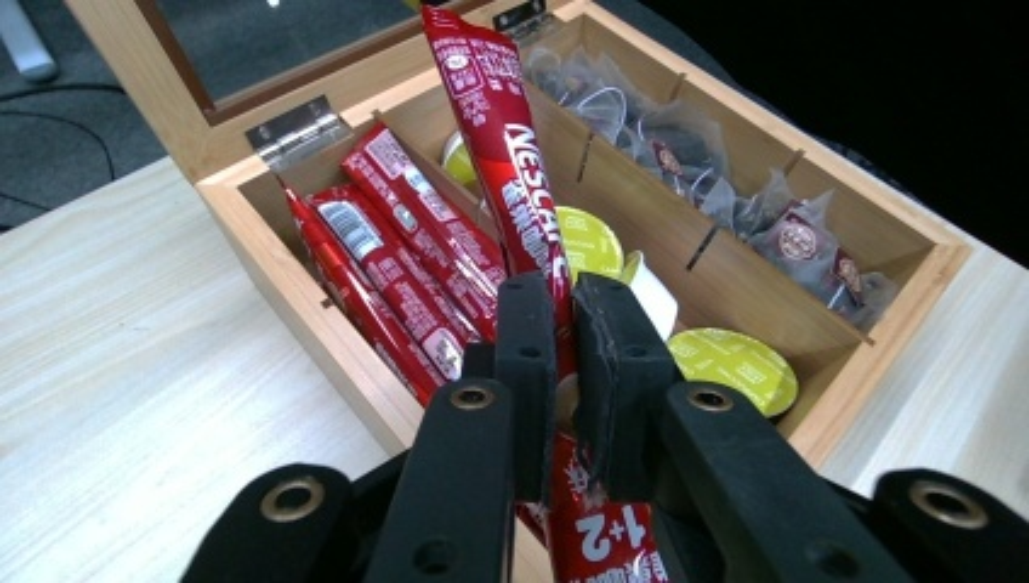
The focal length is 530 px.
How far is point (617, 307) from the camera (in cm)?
9.3
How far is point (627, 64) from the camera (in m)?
0.283
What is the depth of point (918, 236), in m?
0.224
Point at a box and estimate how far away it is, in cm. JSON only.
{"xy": [372, 78], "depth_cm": 23.6}
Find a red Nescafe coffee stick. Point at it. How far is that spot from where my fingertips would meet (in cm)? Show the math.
Where the fingertips would meet: at (562, 321), depth ≈ 11.2 cm
Red Nescafe coffee stick: at (357, 300), depth ≈ 18.0 cm
Ahead = object depth - fingertip depth = 18.0 - 11.2 = 6.8 cm
Right of the fingertips ≈ -6.4 cm
Down from the fingertips ≈ -0.3 cm
Distance = √(ahead² + right² + down²) = √(6.8² + (-6.4)² + (-0.3)²) = 9.3 cm
